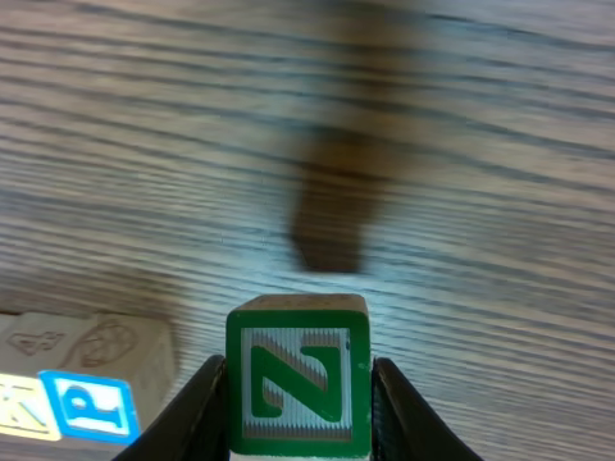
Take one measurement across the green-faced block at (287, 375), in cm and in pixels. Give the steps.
True size ≈ 2.9 cm
Edges: (228, 375), (369, 375)
Size in the image = 369 − 228 = 141 px
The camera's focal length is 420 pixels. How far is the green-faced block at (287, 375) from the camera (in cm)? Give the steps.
Distance = focal length × true size / size in the image = 420 × 2.9 / 141 = 8.6 cm
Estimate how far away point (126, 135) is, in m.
0.121
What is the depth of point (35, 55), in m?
0.114
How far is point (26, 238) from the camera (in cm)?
14.4
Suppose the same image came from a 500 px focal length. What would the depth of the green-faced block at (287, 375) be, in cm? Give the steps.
Distance = focal length × true size / size in the image = 500 × 2.9 / 141 = 10.3 cm
